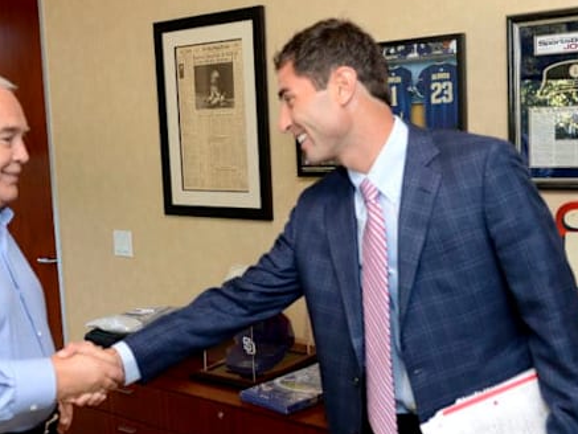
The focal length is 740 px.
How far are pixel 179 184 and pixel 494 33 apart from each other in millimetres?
1422

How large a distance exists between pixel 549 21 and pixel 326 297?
1097 millimetres

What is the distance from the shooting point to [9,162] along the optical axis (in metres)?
1.65

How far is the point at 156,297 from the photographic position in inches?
128

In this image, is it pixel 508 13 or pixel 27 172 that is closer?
pixel 508 13

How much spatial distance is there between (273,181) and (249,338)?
0.61m

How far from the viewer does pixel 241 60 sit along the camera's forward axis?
279 centimetres

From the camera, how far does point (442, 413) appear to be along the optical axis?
147cm

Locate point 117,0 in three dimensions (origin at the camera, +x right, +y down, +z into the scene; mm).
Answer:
(-744, -935, 3171)

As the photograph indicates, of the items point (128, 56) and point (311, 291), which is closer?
point (311, 291)

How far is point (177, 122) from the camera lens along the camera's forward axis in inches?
120

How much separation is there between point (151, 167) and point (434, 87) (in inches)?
53.6

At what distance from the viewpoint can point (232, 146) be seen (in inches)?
114

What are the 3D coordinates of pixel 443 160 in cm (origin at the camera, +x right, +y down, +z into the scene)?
(31, -11, 151)

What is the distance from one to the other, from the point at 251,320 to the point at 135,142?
1551 millimetres

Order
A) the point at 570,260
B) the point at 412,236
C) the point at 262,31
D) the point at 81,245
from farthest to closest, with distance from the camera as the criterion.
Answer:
1. the point at 81,245
2. the point at 262,31
3. the point at 570,260
4. the point at 412,236

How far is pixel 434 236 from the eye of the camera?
57.9 inches

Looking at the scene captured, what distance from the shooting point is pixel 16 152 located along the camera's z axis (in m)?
1.67

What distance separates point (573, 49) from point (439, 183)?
894 millimetres

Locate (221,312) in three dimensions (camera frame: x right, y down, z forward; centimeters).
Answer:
(-17, 25, 191)

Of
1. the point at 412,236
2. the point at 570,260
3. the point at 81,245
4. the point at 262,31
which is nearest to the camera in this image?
the point at 412,236

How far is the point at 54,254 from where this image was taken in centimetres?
367

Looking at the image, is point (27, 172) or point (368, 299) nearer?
point (368, 299)
